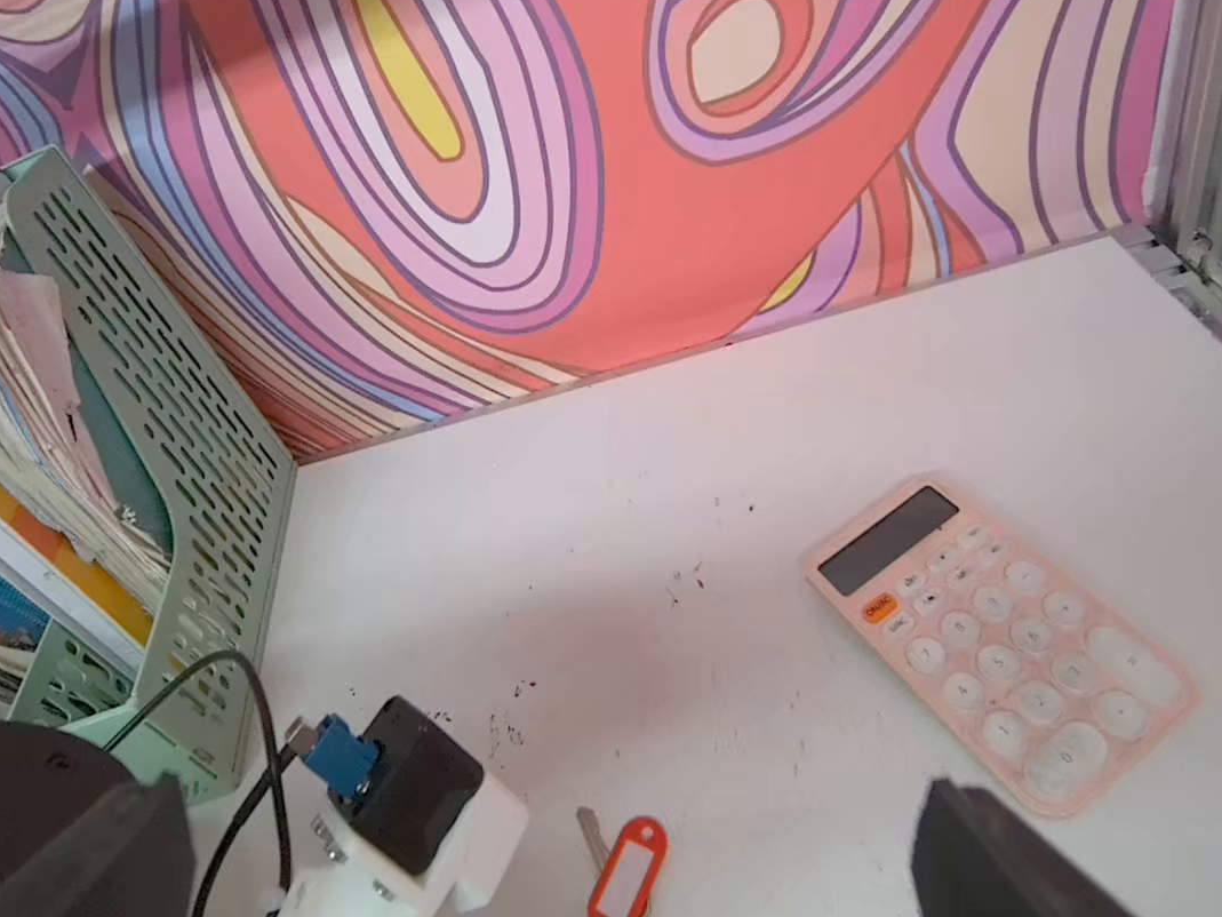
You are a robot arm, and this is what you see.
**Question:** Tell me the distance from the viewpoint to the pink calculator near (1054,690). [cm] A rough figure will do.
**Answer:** approx. 32 cm

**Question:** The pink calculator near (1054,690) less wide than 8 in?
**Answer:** yes

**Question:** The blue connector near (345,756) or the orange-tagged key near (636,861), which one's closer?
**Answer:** the blue connector

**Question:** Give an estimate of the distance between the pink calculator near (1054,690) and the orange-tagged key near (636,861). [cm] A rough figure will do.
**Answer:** approx. 19 cm

